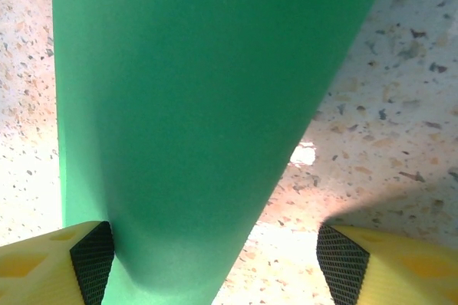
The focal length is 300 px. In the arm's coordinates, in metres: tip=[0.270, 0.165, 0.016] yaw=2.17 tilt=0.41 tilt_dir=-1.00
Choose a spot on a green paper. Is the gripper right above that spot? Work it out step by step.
Green paper: at (201, 47)
Going straight down, the gripper lands at: (221, 229)
Offset right in the image ≈ -0.005 m
Offset up in the image ≈ 0.057 m
Image right, in the arm's axes = (cos(yaw), sin(yaw)) = (cos(2.17), sin(2.17)) = (-0.564, 0.826)
Image up, in the arm's axes = (-sin(yaw), cos(yaw)) = (-0.826, -0.564)
Move = offset right · image right + offset up · image up = -0.005 · (-0.564, 0.826) + 0.057 · (-0.826, -0.564) = (-0.044, -0.036) m
Goal = tip + move = (0.270, 0.165) + (-0.044, -0.036) = (0.226, 0.129) m
Distance to move = √((-0.044)² + (-0.036)²) = 0.057 m
Lined up (within 0.02 m)? 0.057 ≥ 0.02, so no
